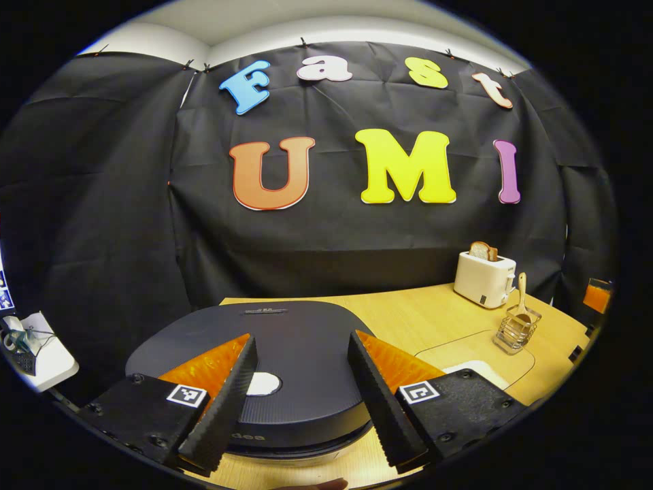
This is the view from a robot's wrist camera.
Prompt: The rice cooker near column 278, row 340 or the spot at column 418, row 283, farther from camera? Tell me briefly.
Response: the spot at column 418, row 283

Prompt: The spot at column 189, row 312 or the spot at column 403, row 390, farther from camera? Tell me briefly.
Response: the spot at column 189, row 312

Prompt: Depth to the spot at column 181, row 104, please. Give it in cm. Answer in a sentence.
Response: I'd estimate 61.3 centimeters.

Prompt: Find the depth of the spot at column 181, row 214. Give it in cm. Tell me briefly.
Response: Somewhere near 68.9 centimeters.

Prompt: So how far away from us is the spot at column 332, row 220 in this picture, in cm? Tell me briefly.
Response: About 69.6 centimeters from the camera.

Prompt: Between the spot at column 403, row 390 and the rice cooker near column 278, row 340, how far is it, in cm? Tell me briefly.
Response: About 13.7 centimeters, straight-line.

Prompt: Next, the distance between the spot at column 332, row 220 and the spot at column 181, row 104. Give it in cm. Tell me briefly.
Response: Straight line: 94.2 centimeters.

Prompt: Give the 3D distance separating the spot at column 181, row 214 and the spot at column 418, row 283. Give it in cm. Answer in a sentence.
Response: That's roughly 95.8 centimeters.

